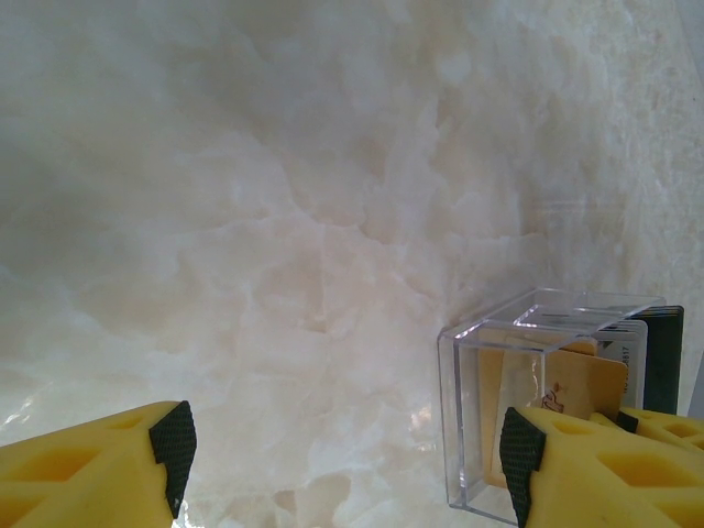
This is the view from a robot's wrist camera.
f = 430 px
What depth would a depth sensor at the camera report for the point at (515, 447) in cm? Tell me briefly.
The point at (515, 447) sits about 8.7 centimeters away.
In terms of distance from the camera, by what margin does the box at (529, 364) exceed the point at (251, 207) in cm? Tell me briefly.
Depth difference is 6.6 centimeters.
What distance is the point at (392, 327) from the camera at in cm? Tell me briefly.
It's 19.7 centimeters away.
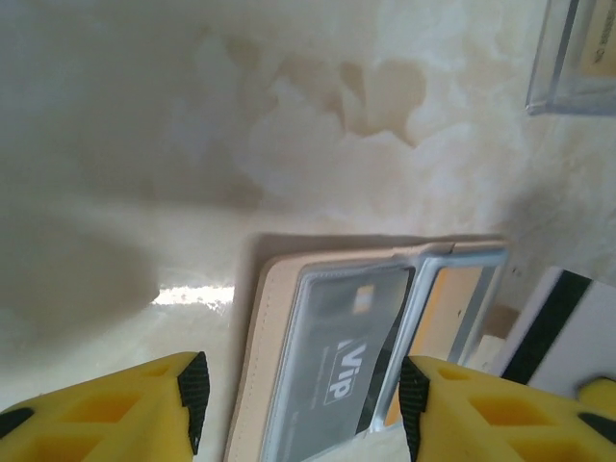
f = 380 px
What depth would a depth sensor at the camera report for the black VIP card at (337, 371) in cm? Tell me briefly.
The black VIP card at (337, 371) sits about 14.9 centimeters away.
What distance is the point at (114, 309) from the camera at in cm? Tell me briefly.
It's 10.0 centimeters away.
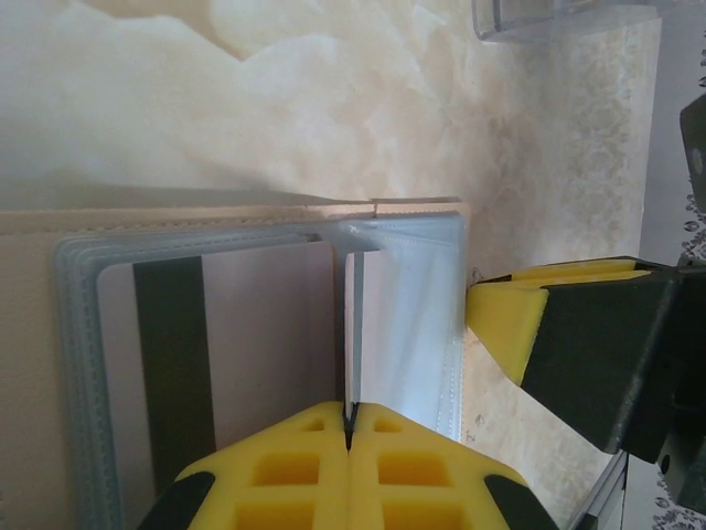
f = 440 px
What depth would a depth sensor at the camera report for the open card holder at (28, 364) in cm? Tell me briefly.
The open card holder at (28, 364) sits about 7.1 centimeters away.
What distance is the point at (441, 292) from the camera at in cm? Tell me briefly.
It's 16.1 centimeters away.
